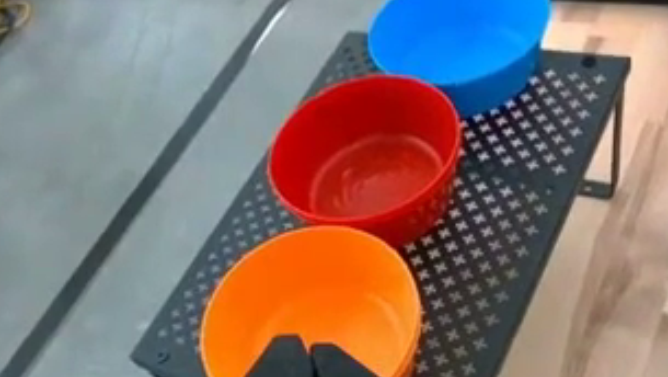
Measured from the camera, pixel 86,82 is 2.52 metres away.
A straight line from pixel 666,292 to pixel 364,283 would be 0.25 metres long.
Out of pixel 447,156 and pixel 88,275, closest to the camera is pixel 447,156.
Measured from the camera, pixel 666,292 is 0.53 metres away.
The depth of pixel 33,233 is 2.07 metres.
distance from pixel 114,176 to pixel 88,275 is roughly 0.37 metres
